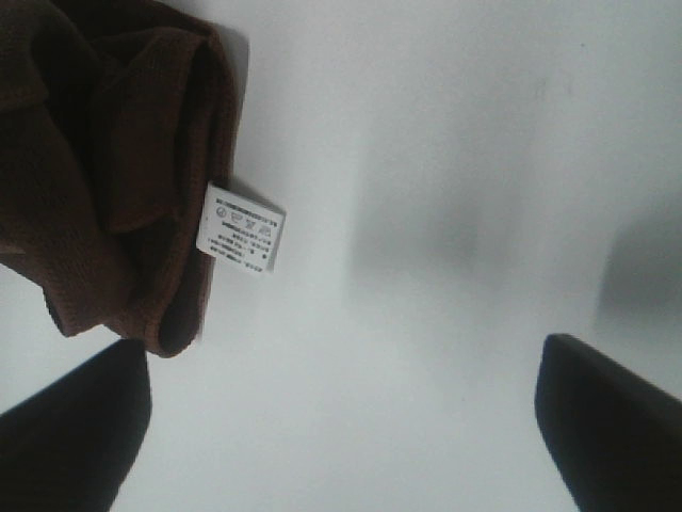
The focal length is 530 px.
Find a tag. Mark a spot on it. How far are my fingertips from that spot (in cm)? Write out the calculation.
Where the fingertips would meet: at (342, 376), depth ≈ 12.0 cm
Tag: at (242, 227), depth ≈ 18.8 cm
Forward = object depth - fingertip depth = 18.8 - 12.0 = 6.8 cm
Right of the fingertips ≈ -3.5 cm
Down from the fingertips ≈ -3.5 cm
Straight-line distance = √(forward² + right² + down²) = √(6.8² + (-3.5)² + (-3.5)²) = 8.4 cm
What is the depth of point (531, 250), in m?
0.15
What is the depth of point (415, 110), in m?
0.16
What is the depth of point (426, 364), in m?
0.17
